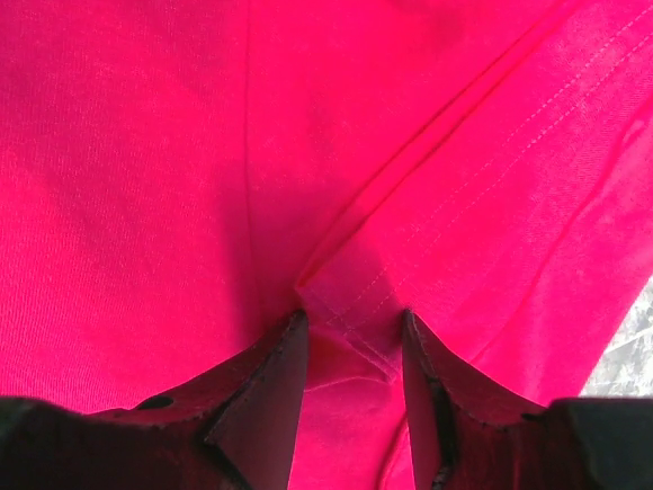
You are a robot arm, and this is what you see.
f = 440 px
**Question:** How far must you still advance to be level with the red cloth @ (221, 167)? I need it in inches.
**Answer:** 0.8 inches

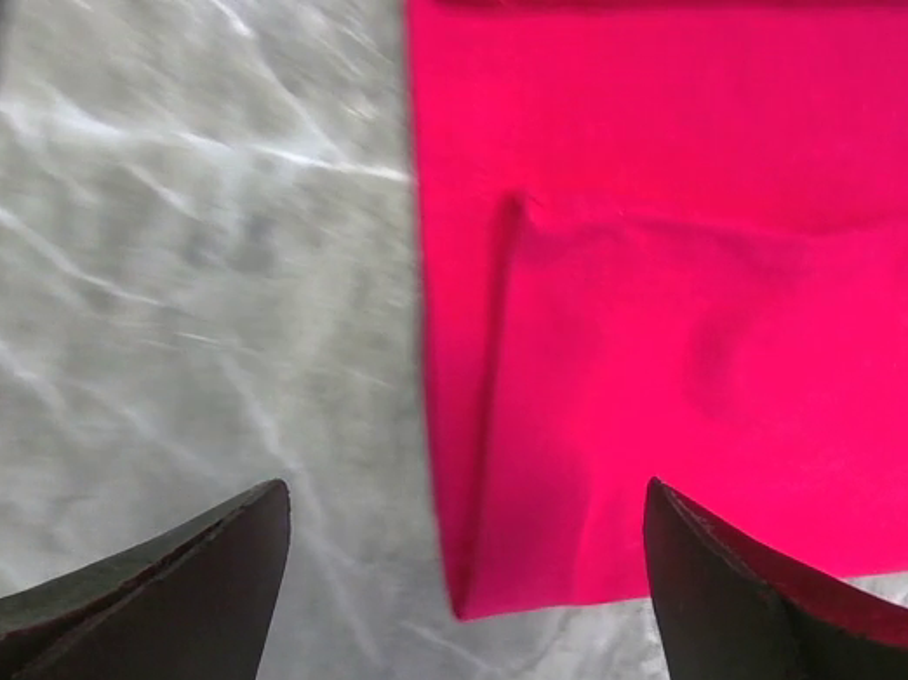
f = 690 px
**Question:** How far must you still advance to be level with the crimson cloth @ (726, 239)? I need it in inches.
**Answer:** 2.2 inches

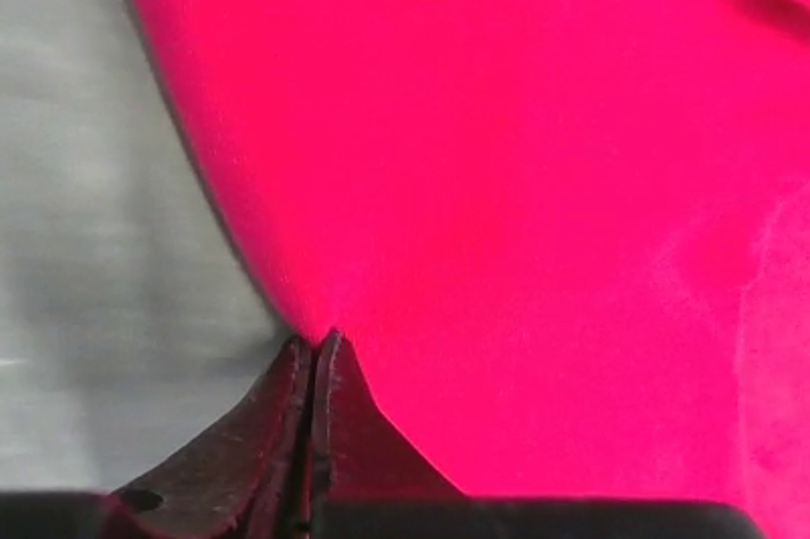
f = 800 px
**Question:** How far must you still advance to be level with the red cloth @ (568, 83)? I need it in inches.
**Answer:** 1.4 inches

